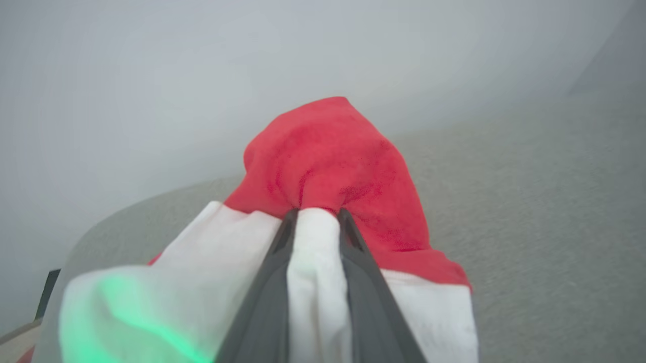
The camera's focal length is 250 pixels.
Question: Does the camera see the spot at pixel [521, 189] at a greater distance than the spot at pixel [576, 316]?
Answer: Yep.

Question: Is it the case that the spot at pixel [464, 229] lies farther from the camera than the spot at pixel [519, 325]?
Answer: Yep.

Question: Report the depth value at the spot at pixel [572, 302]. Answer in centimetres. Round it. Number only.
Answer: 18

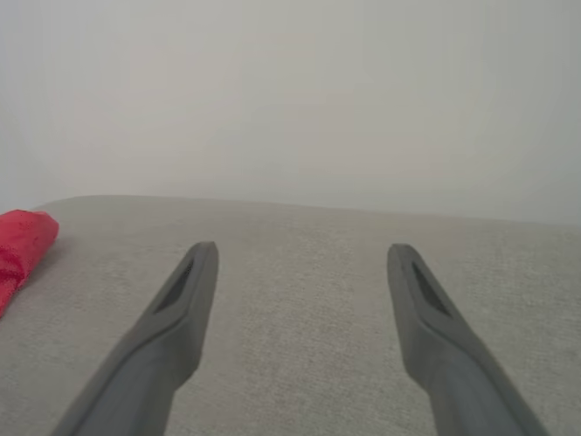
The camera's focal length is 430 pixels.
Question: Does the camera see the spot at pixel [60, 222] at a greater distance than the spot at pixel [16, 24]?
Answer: Nope.

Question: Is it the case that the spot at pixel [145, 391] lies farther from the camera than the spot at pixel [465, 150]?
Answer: Nope.

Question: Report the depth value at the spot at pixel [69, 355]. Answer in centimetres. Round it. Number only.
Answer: 28

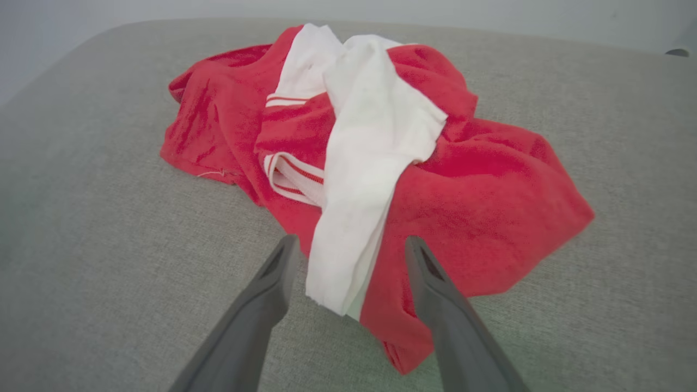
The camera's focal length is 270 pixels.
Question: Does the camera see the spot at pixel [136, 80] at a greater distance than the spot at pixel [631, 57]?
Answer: Yep.

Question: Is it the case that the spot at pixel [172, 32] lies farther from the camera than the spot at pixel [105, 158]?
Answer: Yep.

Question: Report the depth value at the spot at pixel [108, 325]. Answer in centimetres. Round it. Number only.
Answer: 16

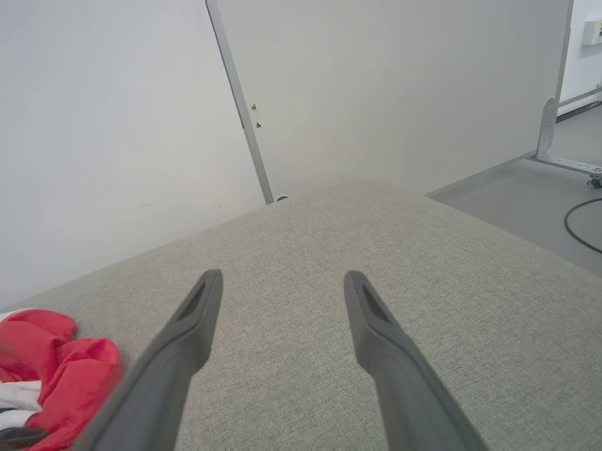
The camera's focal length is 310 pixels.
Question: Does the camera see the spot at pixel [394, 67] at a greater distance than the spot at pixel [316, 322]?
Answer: Yep.

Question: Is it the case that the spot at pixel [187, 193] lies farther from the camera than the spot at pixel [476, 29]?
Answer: Nope.

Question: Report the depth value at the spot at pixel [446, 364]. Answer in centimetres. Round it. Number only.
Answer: 22

